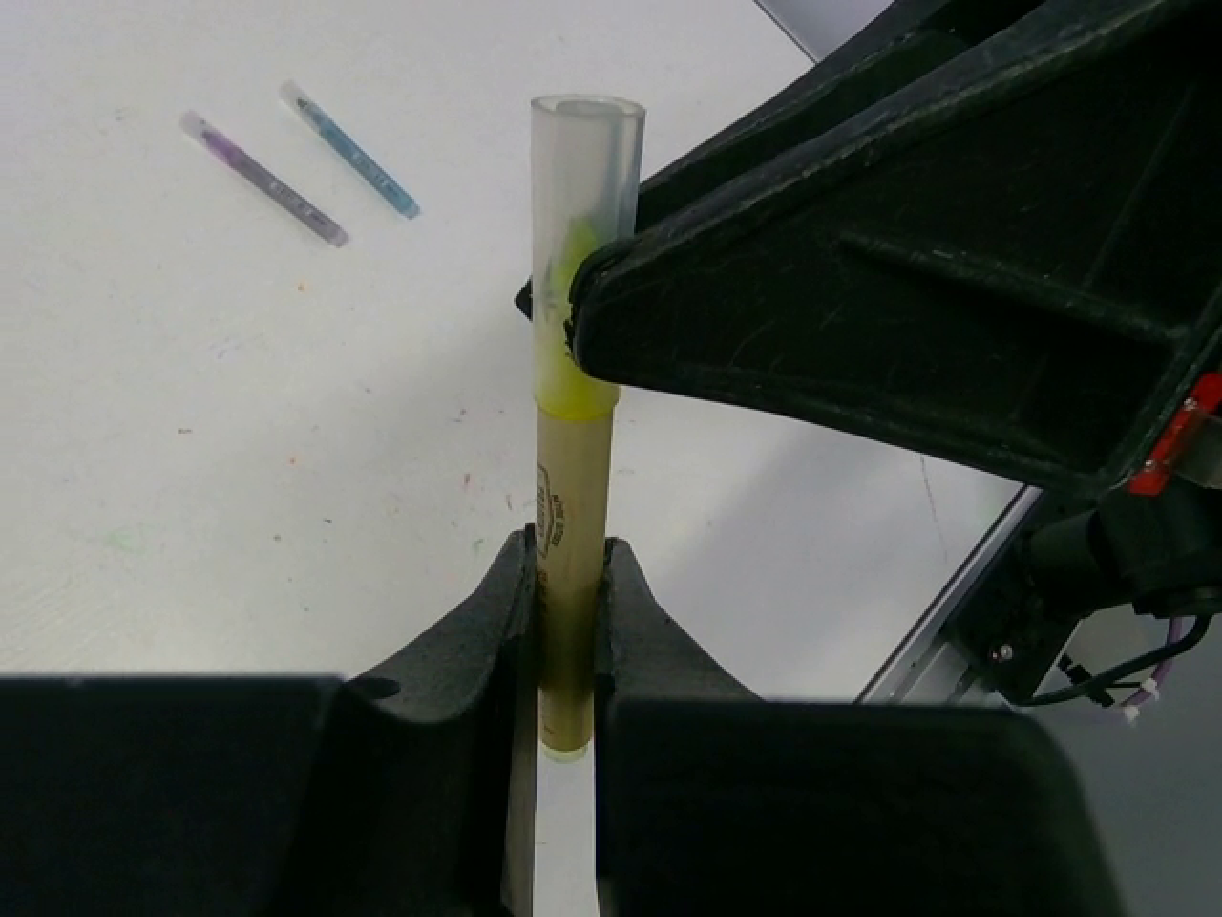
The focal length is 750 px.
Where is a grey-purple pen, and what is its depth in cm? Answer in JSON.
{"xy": [218, 144], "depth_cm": 45.4}
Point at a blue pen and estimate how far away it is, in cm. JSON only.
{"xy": [291, 90], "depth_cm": 48.6}
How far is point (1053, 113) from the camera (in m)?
0.09
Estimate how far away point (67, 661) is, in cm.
33.6
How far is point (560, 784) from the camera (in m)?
0.05
